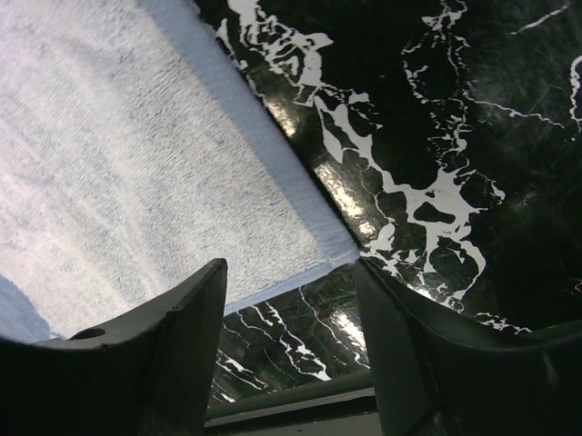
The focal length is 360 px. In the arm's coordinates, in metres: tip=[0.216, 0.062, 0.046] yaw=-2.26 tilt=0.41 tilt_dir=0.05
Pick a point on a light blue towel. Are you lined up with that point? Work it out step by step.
Light blue towel: at (146, 167)
Going straight down, the gripper lands at: (312, 221)
Offset right in the picture: about -0.090 m
Offset up in the picture: about 0.021 m
Picture right, in the arm's axes = (cos(yaw), sin(yaw)) = (cos(-2.26), sin(-2.26)) = (-0.636, -0.772)
Picture up, in the arm's axes = (-sin(yaw), cos(yaw)) = (0.772, -0.636)
Move = offset right * picture right + offset up * picture up = -0.090 * (-0.636, -0.772) + 0.021 * (0.772, -0.636) = (0.073, 0.056) m
Target = tip + move = (0.216, 0.062) + (0.073, 0.056) = (0.289, 0.118) m
Length of the move = sqrt(0.073^2 + 0.056^2) = 0.092 m
Lined up (within 0.02 m)? 0.092 >= 0.02, so no
